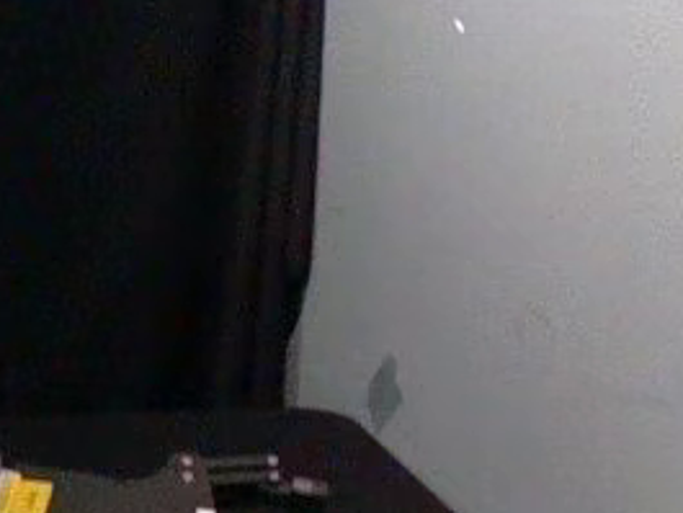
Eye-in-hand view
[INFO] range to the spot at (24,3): 969 millimeters
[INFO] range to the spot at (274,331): 1113 millimeters
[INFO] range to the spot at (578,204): 666 millimeters
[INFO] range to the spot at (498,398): 750 millimeters
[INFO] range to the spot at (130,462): 839 millimeters
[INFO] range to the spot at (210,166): 1079 millimeters
